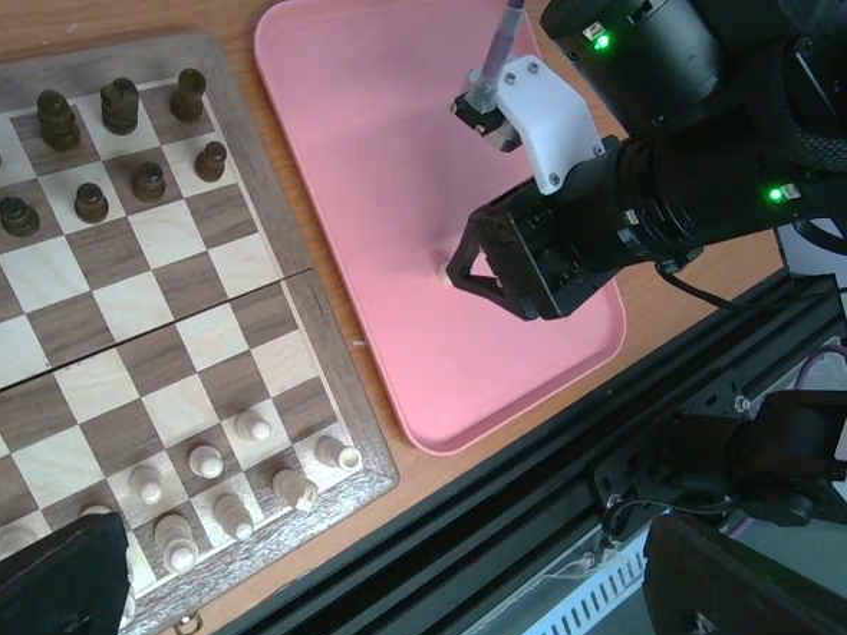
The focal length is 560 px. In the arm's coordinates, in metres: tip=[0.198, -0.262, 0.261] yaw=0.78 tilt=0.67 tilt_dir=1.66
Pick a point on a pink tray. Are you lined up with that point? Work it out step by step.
Pink tray: pixel (363, 75)
Where the gripper would land if it went straight down: (193, 438)
Error right in the picture ≈ 0.106 m
Error up in the picture ≈ 0.235 m
Picture right, in the arm's axes = (cos(yaw), sin(yaw)) = (cos(0.78), sin(0.78)) = (0.711, 0.703)
Picture up, in the arm's axes = (-sin(yaw), cos(yaw)) = (-0.703, 0.711)
Move = error right × picture right + error up × picture up = 0.106 × (0.711, 0.703) + 0.235 × (-0.703, 0.711) = (-0.090, 0.242) m
Goal = tip + move = (0.198, -0.262) + (-0.090, 0.242) = (0.108, -0.020) m
Distance to move = √((-0.090)² + 0.242²) = 0.258 m
Lined up (within 0.02 m)? 0.258 ≥ 0.02, so no
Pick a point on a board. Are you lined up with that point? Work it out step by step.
Board: pixel (98, 351)
Where the gripper would land if it went straight down: (193, 438)
Error right in the picture ≈ -0.046 m
Error up in the picture ≈ 0.044 m
Picture right, in the arm's axes = (cos(yaw), sin(yaw)) = (cos(0.78), sin(0.78)) = (0.711, 0.703)
Picture up, in the arm's axes = (-sin(yaw), cos(yaw)) = (-0.703, 0.711)
Move = error right × picture right + error up × picture up = -0.046 × (0.711, 0.703) + 0.044 × (-0.703, 0.711) = (-0.064, -0.001) m
Goal = tip + move = (0.198, -0.262) + (-0.064, -0.001) = (0.134, -0.263) m
Distance to move = √((-0.064)² + (-0.001)²) = 0.064 m
Lined up (within 0.02 m)? 0.064 ≥ 0.02, so no
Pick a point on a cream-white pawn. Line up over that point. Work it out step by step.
Cream-white pawn: pixel (293, 487)
Where the gripper would land if it went straight down: (193, 438)
Error right in the picture ≈ 0.048 m
Error up in the picture ≈ -0.024 m
Picture right, in the arm's axes = (cos(yaw), sin(yaw)) = (cos(0.78), sin(0.78)) = (0.711, 0.703)
Picture up, in the arm's axes = (-sin(yaw), cos(yaw)) = (-0.703, 0.711)
Move = error right × picture right + error up × picture up = 0.048 × (0.711, 0.703) + (-0.024) × (-0.703, 0.711) = (0.051, 0.017) m
Goal = tip + move = (0.198, -0.262) + (0.051, 0.017) = (0.249, -0.245) m
Distance to move = √(0.051² + 0.017²) = 0.054 m
Lined up to begin with (within 0.02 m)? 0.054 ≥ 0.02, so no
